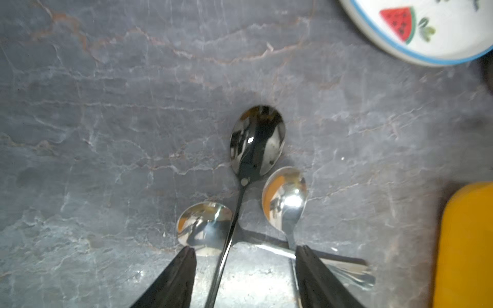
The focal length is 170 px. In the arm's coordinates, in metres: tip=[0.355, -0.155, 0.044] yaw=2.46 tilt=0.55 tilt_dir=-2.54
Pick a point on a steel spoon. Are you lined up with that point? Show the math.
Steel spoon: at (285, 194)
Where the gripper would land: (236, 228)
Offset right in the image ≈ 0.033 m
Offset up in the image ≈ 0.026 m
Image right, in the arm's axes = (cos(yaw), sin(yaw)) = (cos(2.46), sin(2.46)) = (-0.777, 0.630)
Image up, in the arm's axes = (-sin(yaw), cos(yaw)) = (-0.630, -0.777)
Move = offset right × image right + offset up × image up = 0.033 × (-0.777, 0.630) + 0.026 × (-0.630, -0.777) = (-0.042, 0.001) m
Goal = tip + move = (0.355, -0.155) + (-0.042, 0.001) = (0.313, -0.154) m
Distance to move = √((-0.042)² + 0.001²) = 0.042 m
Lined up (within 0.02 m)? 0.042 ≥ 0.02, so no
